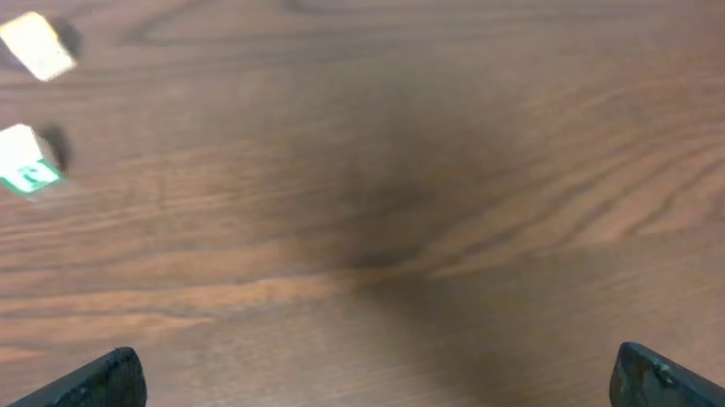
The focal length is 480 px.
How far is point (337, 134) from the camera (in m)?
0.354
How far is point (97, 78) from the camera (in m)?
0.367
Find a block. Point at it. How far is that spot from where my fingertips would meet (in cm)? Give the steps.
Where the fingertips would meet: at (366, 387), depth ≈ 9.5 cm
Block: at (29, 35), depth ≈ 34.4 cm
Ahead = object depth - fingertip depth = 34.4 - 9.5 = 24.9 cm
Right of the fingertips ≈ -24.8 cm
Down from the fingertips ≈ -16.5 cm
Straight-line distance = √(ahead² + right² + down²) = √(24.9² + (-24.8)² + (-16.5)²) = 38.8 cm
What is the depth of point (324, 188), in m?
0.336
